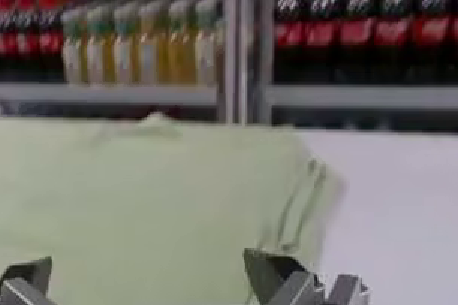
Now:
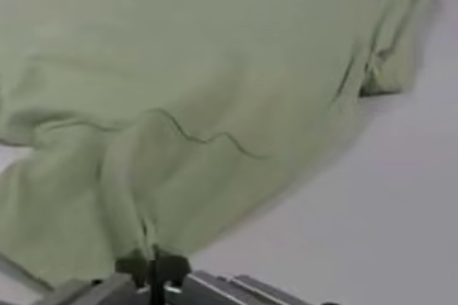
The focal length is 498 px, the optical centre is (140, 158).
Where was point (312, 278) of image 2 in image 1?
out of view
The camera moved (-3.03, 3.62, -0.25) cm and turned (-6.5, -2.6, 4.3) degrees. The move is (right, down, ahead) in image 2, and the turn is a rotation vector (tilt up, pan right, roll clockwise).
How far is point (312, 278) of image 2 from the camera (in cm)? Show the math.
In image 1: out of view, so can't triangulate
Depth by eye ≈ 22.2 cm
